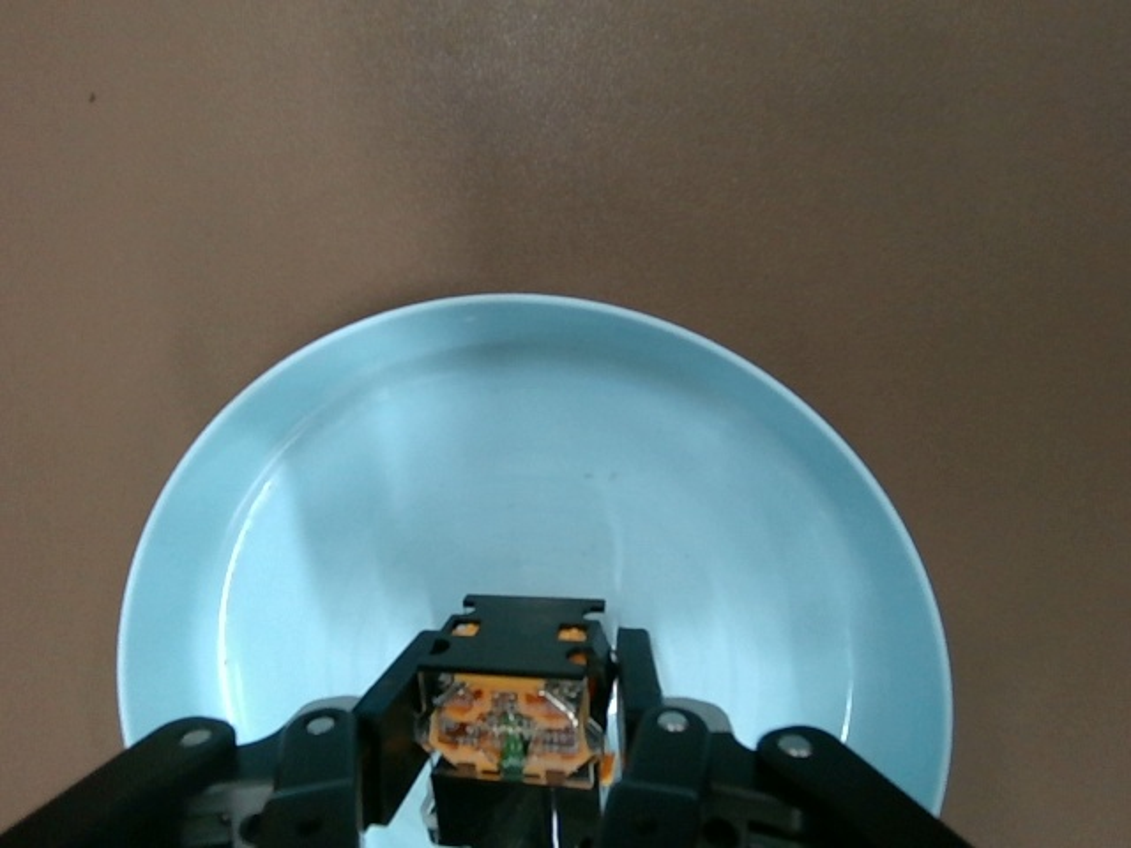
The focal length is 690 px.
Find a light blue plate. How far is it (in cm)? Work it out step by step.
Pixel: (492, 442)
Edge pixels: (157, 503), (923, 568)
Size in the image = √((923 - 157)² + (568 - 503)²) = 769 px
Physical size ≈ 16.4 cm
Distance from the camera = focal length · physical size / size in the image = 690 · 16.4 / 769 = 14.7 cm
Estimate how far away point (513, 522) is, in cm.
16.0
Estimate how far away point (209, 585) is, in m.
0.16
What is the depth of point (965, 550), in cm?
15.8
